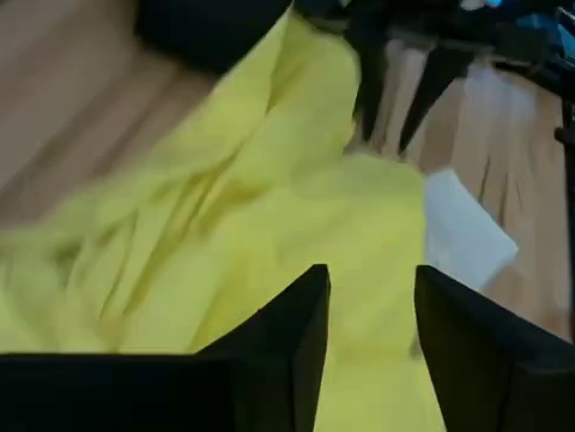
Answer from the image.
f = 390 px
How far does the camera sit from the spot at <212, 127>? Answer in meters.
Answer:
It's about 0.388 meters away.
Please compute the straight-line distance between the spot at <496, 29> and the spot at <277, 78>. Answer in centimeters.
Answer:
Best guess: 22.3 centimeters.
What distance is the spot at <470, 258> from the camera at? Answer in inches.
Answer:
Its depth is about 16.9 inches.
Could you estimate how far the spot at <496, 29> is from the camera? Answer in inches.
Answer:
Approximately 9.6 inches.
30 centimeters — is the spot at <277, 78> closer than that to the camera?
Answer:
No.
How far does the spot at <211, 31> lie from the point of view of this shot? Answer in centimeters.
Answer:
41.6 centimeters, roughly.
